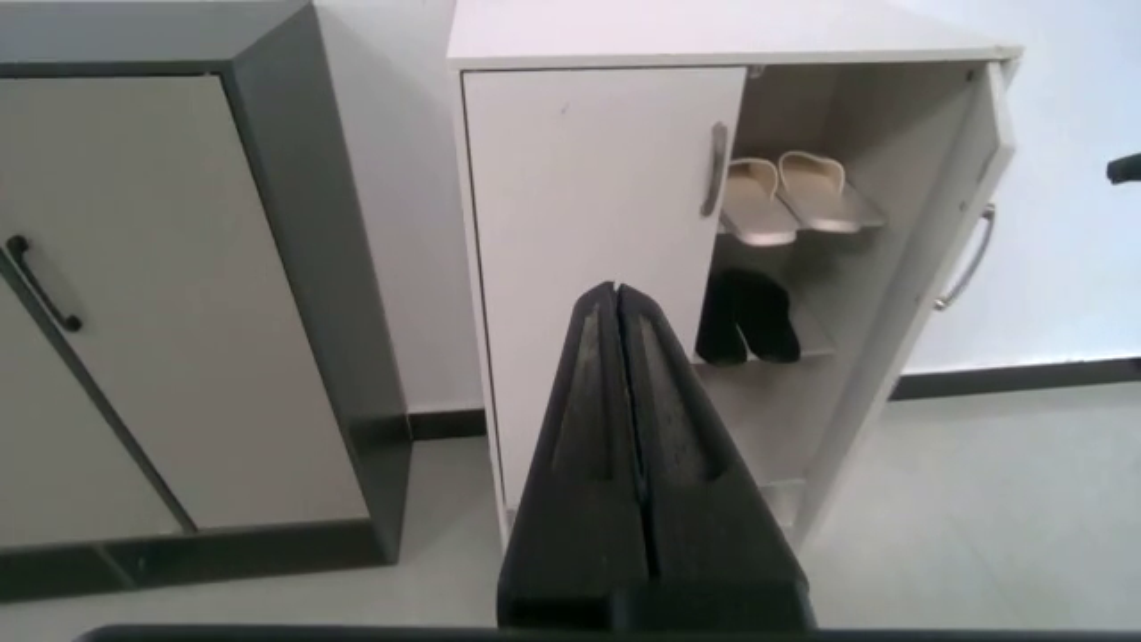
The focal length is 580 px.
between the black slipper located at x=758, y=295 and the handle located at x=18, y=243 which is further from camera The black slipper.
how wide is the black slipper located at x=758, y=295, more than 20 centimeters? No.
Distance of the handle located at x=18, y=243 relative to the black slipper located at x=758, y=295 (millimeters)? Around 917 millimeters.
